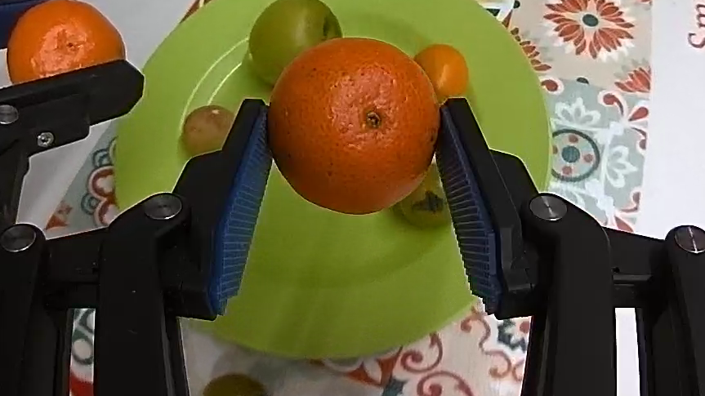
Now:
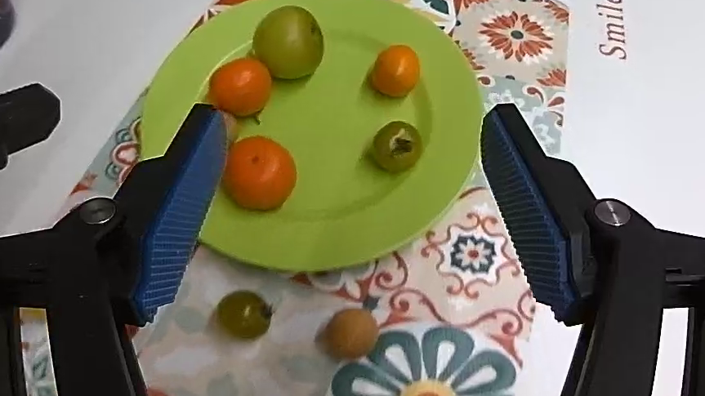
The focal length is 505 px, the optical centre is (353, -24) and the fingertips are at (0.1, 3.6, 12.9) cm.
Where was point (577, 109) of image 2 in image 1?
[664, 123]
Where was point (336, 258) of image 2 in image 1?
[349, 337]
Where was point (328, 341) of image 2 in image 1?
out of view
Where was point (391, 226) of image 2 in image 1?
[423, 301]
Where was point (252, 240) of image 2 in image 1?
[245, 312]
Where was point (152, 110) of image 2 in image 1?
[128, 132]
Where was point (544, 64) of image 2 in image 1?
[624, 62]
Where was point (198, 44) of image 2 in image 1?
[187, 41]
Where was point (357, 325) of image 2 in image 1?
out of view
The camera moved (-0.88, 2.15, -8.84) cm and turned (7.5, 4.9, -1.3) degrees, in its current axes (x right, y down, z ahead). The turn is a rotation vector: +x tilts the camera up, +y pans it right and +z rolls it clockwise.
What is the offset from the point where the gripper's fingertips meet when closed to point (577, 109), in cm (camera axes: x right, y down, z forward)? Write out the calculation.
In image 1: (664, 123)
Lens distortion: too large to triangulate
Depth by eye ≈ 31.9 cm
Right of the camera ≈ 15.6 cm
Down from the camera ≈ 9.3 cm
From the fingertips = (right, down, depth) - fingertips = (15.6, 9.3, 31.9) - (0.1, 3.6, 12.9) = (15.5, 5.7, 19.0) cm
Would the fingertips close on that exact spot? no
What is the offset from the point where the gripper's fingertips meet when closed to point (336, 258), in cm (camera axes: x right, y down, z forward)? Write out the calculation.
In image 1: (349, 337)
Lens distortion: too large to triangulate
Depth by eye ≈ 23.0 cm
Right of the camera ≈ -0.9 cm
Down from the camera ≈ 14.4 cm
From the fingertips = (right, down, depth) - fingertips = (-0.9, 14.4, 23.0) - (0.1, 3.6, 12.9) = (-1.0, 10.8, 10.1) cm
Would the fingertips close on that exact spot? no
